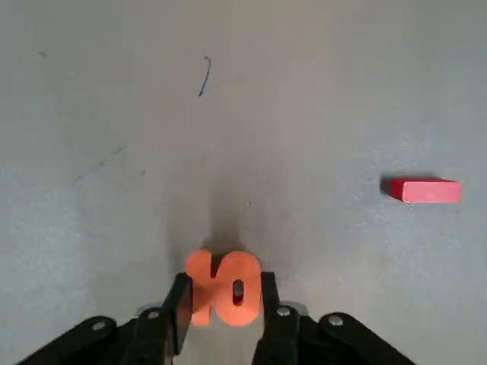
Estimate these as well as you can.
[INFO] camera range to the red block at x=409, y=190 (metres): 0.16
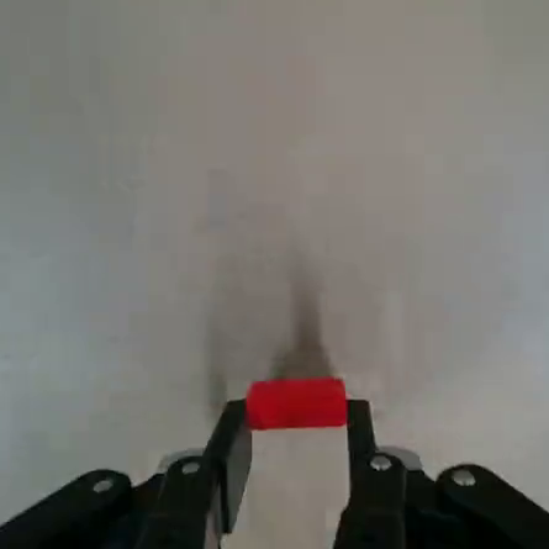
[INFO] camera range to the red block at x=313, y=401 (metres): 0.15
